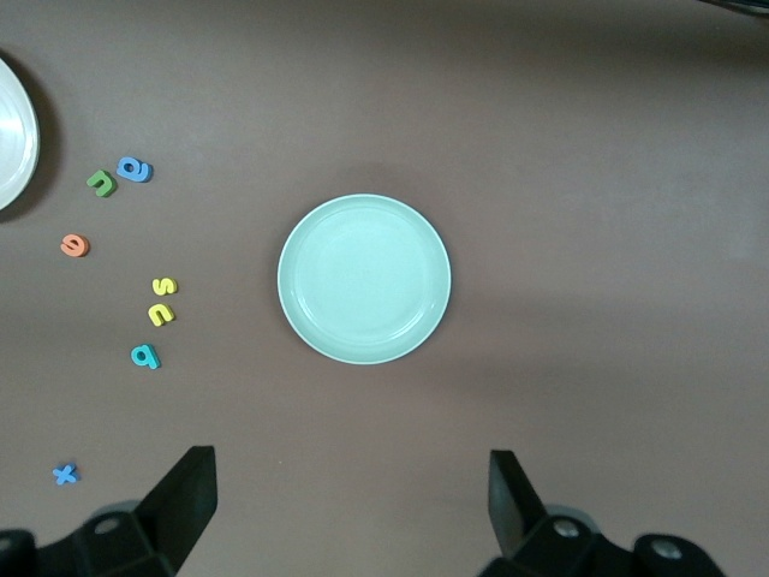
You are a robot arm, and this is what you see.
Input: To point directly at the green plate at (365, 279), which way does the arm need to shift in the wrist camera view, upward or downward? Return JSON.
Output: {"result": "up"}
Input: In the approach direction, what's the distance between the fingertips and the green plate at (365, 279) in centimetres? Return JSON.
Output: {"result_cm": 40}
